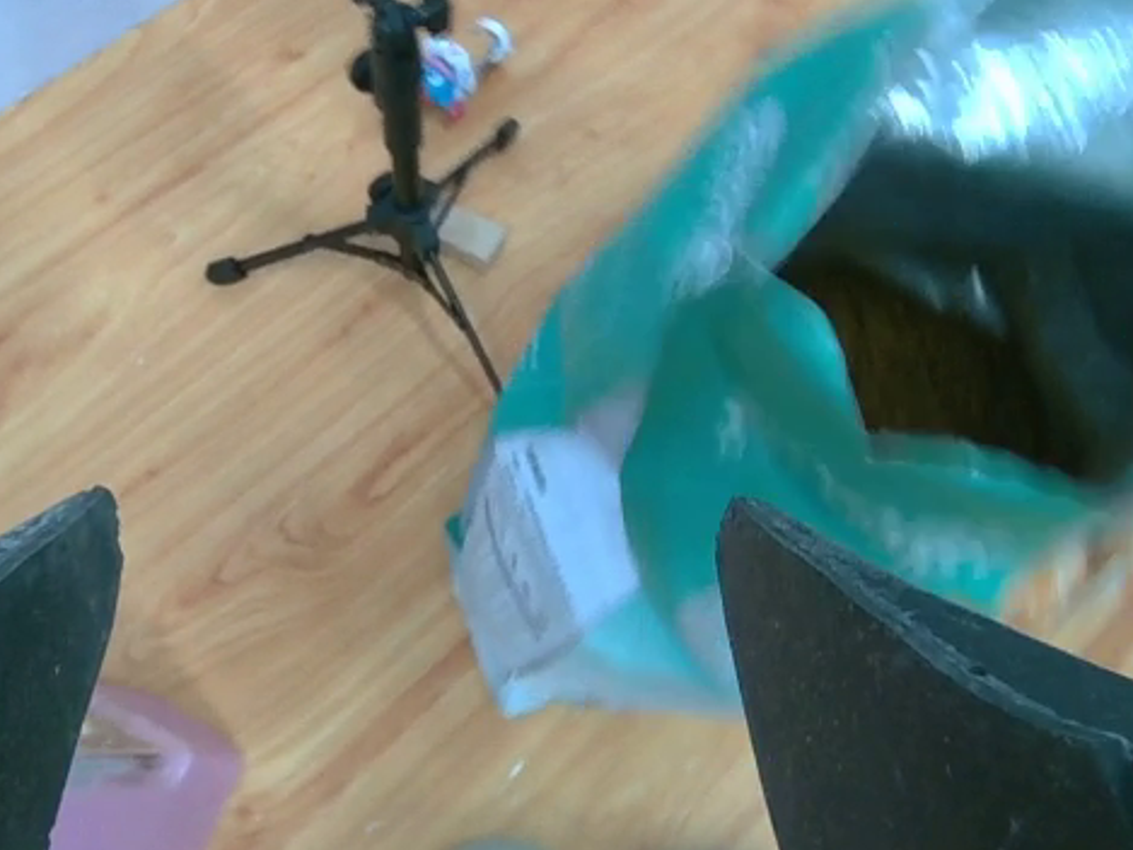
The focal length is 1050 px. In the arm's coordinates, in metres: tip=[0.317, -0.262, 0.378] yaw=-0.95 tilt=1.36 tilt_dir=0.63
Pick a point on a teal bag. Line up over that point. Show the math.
Teal bag: at (1039, 136)
Going straight down, the gripper lands at: (457, 783)
Error right in the picture: about 0.125 m
Error up in the picture: about 0.091 m
Picture right, in the arm's axes = (cos(yaw), sin(yaw)) = (cos(-0.95), sin(-0.95)) = (0.582, -0.813)
Picture up, in the arm's axes = (-sin(yaw), cos(yaw)) = (0.813, 0.582)
Move = error right * picture right + error up * picture up = 0.125 * (0.582, -0.813) + 0.091 * (0.813, 0.582) = (0.147, -0.049) m
Target = tip + move = (0.317, -0.262) + (0.147, -0.049) = (0.464, -0.311) m
Distance to move = sqrt(0.147^2 + (-0.049)^2) = 0.155 m
Already lined up (within 0.02 m)? 0.155 >= 0.02, so no
